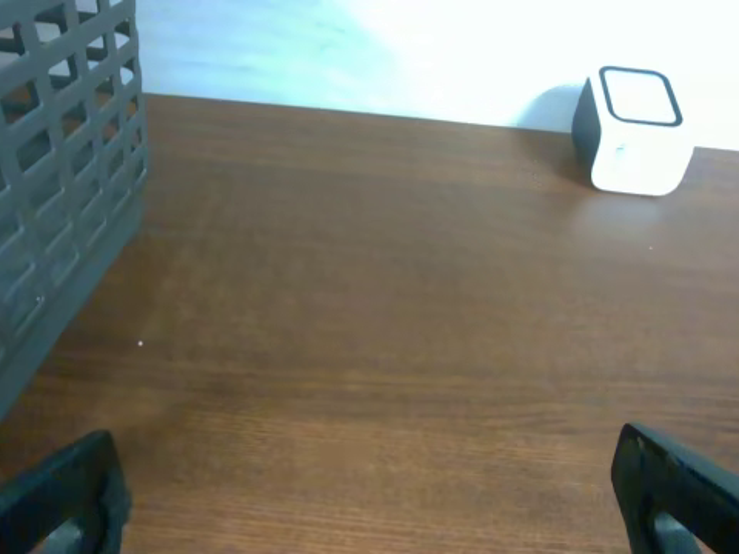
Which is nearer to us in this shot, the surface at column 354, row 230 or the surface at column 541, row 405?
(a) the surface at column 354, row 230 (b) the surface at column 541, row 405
(b) the surface at column 541, row 405
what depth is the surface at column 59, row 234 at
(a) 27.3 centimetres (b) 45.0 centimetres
(a) 27.3 centimetres
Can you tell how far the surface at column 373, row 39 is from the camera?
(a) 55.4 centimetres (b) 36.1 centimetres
(a) 55.4 centimetres
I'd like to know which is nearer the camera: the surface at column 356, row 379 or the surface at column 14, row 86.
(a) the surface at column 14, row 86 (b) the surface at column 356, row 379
(a) the surface at column 14, row 86
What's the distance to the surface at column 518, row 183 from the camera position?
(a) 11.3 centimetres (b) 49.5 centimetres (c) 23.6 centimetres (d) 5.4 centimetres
(b) 49.5 centimetres
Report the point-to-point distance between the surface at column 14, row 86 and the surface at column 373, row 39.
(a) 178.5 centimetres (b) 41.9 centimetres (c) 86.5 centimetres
(b) 41.9 centimetres
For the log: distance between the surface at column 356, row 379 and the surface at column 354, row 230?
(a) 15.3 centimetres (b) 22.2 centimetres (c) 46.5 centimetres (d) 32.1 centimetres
(a) 15.3 centimetres
